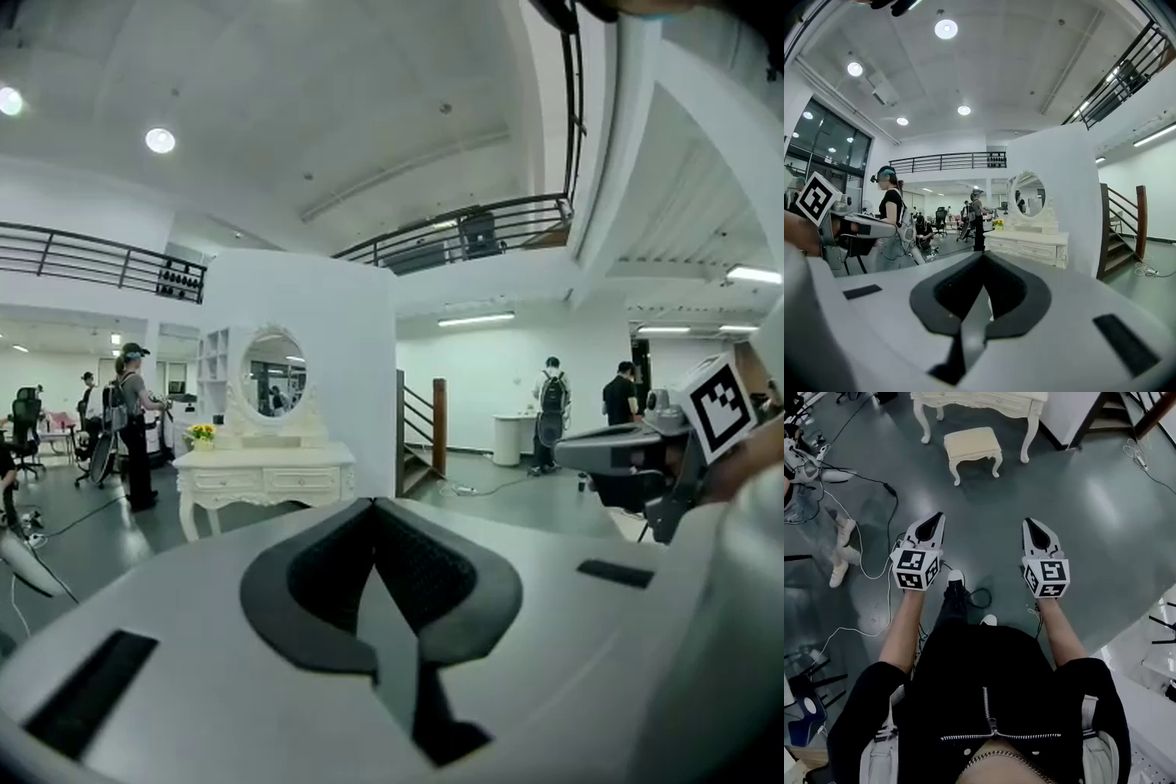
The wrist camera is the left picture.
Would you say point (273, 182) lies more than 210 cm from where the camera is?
Yes.

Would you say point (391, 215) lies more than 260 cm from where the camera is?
Yes.

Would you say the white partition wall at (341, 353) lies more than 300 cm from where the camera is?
No.

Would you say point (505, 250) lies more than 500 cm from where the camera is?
No.

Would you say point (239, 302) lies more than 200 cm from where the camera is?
Yes.

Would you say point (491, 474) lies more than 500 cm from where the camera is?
No.

